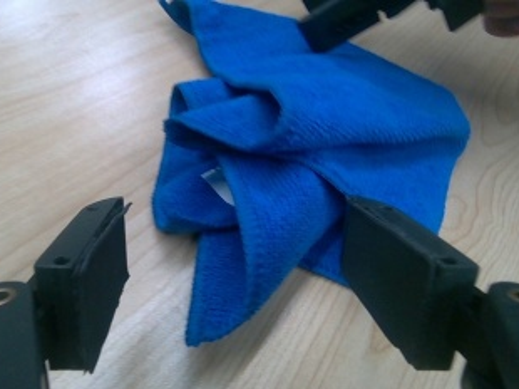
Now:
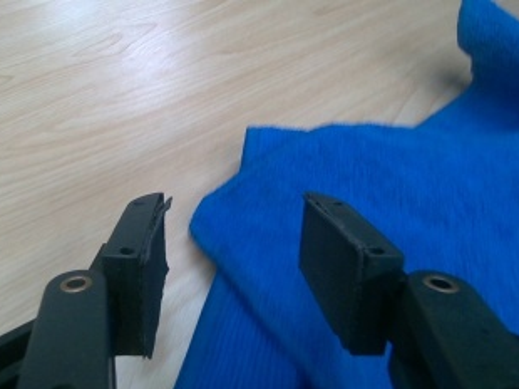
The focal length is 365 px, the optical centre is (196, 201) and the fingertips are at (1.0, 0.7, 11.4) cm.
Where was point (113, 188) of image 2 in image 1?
[39, 140]
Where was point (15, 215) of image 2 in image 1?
out of view
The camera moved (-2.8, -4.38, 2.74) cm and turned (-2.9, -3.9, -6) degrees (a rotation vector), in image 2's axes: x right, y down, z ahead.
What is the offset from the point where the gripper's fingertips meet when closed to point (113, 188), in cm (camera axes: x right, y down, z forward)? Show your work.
In image 1: (39, 140)
Lens distortion: small
With the camera's turn undone = (39, 140) rotated by (2.9, 3.9, 6) degrees = (74, 108)
Shift in y = 108 - 188 = -80 px
Pixels from centre = 108 - 201 = -93 px
Depth = (focal length × move down - pixels from centre × move ahead) / shift = (365 × (-4.38) - (-93) × 2.74) / (-80) = (-1598.7 - (-254.82)) / (-80) = -1343.88 / (-80) = 16.8 cm
Right of the camera = (x - centre x) × depth / focal length = (113 - 196) × 16.8 / 365 = -3.8 cm
Down from the camera = (y - centre y) × depth / focal length = (188 - 201) × 16.8 / 365 = -0.6 cm
Offset = (right, down, depth) - fingertips = (-3.8, -0.6, 16.8) - (1.0, 0.7, 11.4) = (-4.8, -1.3, 5.4) cm
Is that point where the fingertips would close? no
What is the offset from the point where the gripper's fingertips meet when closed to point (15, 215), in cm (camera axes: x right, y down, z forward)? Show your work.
In image 1: out of view, so can't triangulate
Estimated depth ≈ 15.5 cm
Right of the camera = (x - centre x) × depth / focal length = (15 - 196) × 15.5 / 365 = -7.7 cm
Down from the camera = (y - centre y) × depth / focal length = (215 - 201) × 15.5 / 365 = 0.6 cm
Offset = (right, down, depth) - fingertips = (-7.7, 0.6, 15.5) - (1.0, 0.7, 11.4) = (-8.7, -0.1, 4.1) cm
Is that point where the fingertips would close? no
